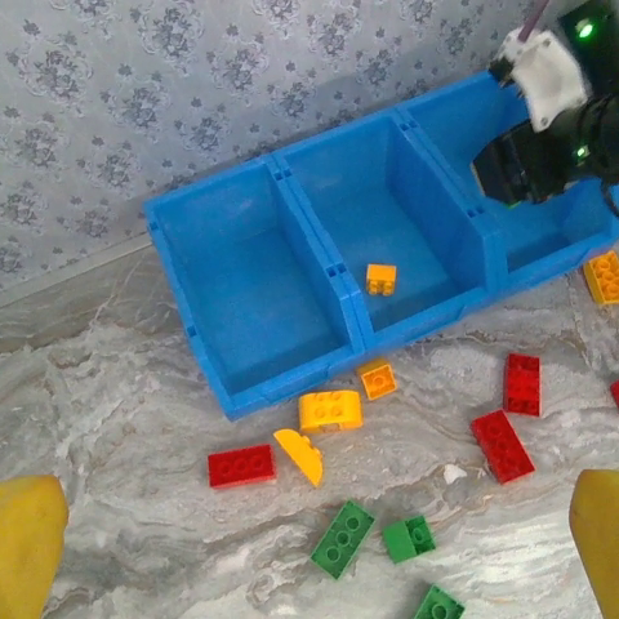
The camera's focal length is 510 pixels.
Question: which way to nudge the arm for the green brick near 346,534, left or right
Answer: Right, as far as I can tell.

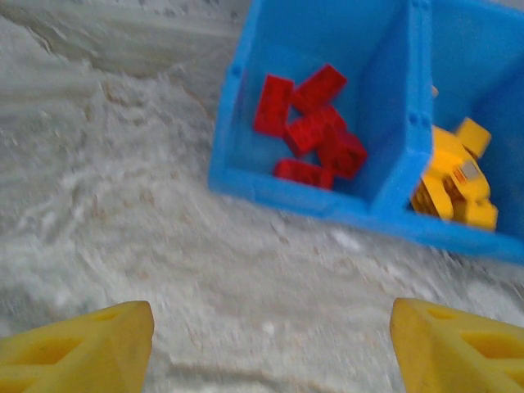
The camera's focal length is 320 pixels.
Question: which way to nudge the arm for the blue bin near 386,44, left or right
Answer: Right, as far as I can tell.

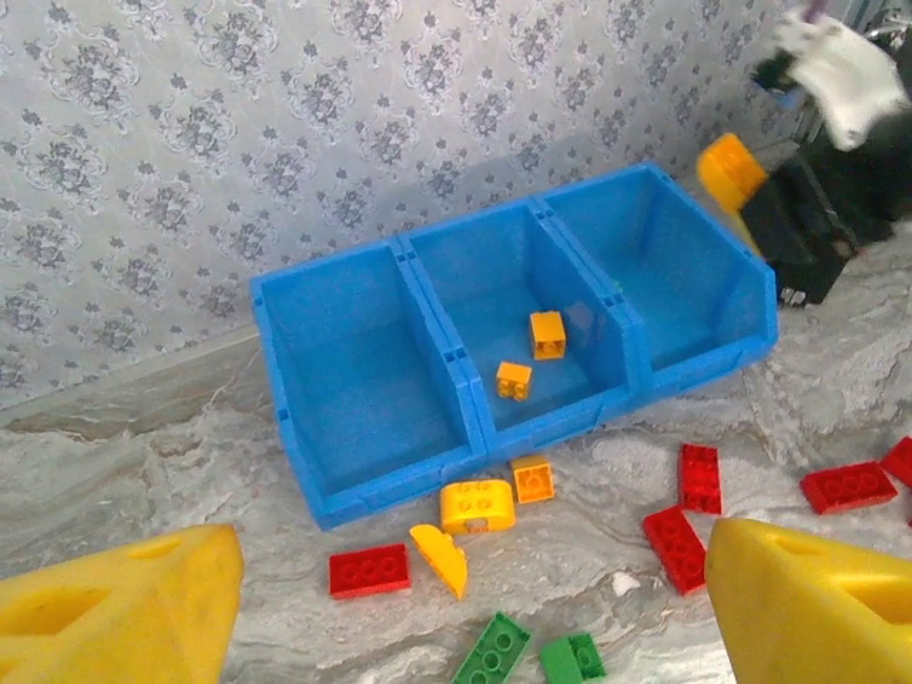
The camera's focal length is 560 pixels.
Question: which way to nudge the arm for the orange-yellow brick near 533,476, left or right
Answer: Right, as far as I can tell.

